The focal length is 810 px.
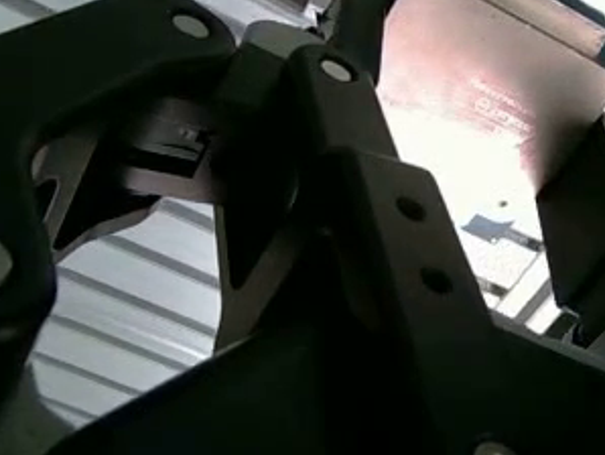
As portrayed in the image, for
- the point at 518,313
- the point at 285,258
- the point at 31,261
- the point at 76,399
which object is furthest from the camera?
the point at 76,399

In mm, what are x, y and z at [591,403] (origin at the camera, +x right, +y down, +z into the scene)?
(30, 18, 83)

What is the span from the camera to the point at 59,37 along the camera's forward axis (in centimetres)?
9.7

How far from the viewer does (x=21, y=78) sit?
0.089m

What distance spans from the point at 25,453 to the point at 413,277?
3.6 cm

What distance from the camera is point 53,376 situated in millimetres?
568

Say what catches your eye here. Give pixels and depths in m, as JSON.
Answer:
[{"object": "cpu", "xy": [496, 88], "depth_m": 0.141}]

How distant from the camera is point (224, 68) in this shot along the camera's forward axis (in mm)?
109

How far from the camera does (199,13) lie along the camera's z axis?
112 millimetres

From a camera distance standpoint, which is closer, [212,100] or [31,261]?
[31,261]

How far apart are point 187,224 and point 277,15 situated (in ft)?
0.465

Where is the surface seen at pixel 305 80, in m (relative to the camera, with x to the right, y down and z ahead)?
(0.000, -0.020, 0.107)

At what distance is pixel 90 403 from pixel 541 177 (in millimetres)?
484

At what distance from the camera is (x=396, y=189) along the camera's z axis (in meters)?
0.090

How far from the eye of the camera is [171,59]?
101 mm

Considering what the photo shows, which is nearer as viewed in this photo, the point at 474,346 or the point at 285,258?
the point at 474,346

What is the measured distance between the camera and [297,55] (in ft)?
0.368
